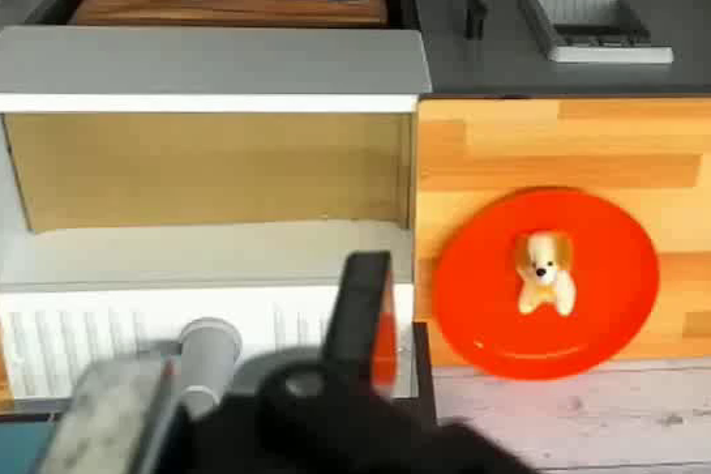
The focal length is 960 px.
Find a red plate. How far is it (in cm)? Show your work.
Pixel: (543, 344)
Opposite edges: (433, 284), (656, 284)
Size in the image = 656 − 433 = 223 px
Real size ≈ 18.2 cm
Distance = focal length × real size ÷ size in the image = 960 × 18.2 ÷ 223 = 78.3 cm
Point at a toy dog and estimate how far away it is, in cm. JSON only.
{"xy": [543, 256], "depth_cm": 73.9}
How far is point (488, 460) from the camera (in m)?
0.092
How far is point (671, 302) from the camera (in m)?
0.804
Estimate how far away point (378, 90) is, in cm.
72.0
